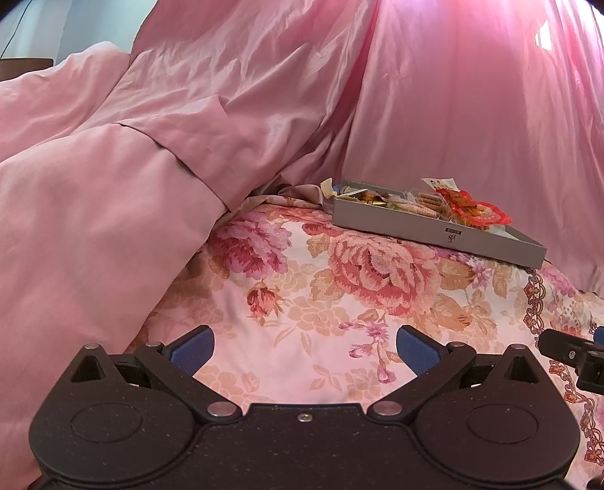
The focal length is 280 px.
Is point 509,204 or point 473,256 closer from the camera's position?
point 473,256

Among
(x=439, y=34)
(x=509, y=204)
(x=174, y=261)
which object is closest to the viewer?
(x=174, y=261)

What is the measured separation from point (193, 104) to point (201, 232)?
228 millimetres

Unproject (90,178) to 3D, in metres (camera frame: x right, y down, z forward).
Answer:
(-0.172, -0.064, 0.170)

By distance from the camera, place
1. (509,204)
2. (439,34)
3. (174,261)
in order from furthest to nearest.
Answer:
(509,204) > (439,34) > (174,261)

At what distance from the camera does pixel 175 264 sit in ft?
0.813

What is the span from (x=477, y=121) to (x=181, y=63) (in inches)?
27.22

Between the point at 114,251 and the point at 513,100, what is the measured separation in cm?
82.1

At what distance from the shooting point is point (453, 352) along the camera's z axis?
8.4cm

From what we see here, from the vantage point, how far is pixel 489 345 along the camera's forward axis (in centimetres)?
27.4

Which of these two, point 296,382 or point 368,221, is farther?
point 368,221

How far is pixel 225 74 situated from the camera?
499mm

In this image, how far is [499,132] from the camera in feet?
1.644

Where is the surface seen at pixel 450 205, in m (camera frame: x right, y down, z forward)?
(0.216, -0.080, 0.373)

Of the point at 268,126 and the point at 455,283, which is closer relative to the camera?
the point at 455,283

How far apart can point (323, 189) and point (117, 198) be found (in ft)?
0.821

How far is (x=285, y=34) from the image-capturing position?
46.9 cm

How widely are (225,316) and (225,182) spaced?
6.01 inches

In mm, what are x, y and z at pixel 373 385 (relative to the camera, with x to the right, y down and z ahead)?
(61, 111, 226)

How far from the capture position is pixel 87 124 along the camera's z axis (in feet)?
0.993

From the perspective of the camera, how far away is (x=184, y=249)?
10.17 inches

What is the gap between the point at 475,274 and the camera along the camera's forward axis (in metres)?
0.329

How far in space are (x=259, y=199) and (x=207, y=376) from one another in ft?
0.878
